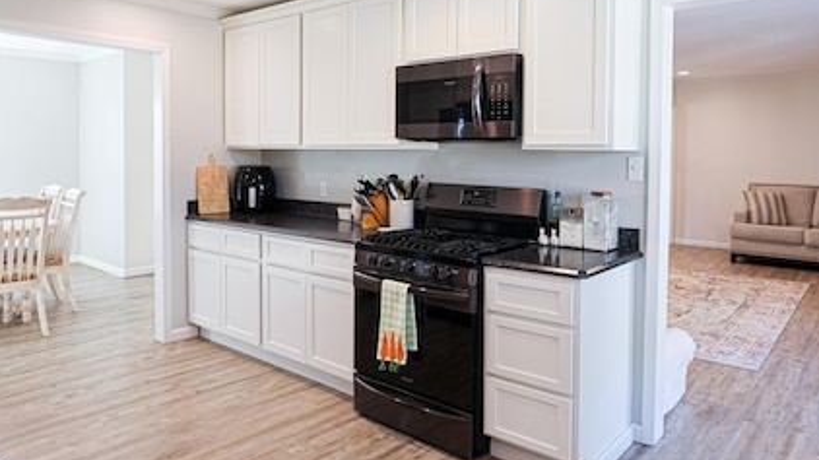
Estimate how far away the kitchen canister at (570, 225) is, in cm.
292.2
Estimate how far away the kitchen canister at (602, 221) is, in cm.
283.8
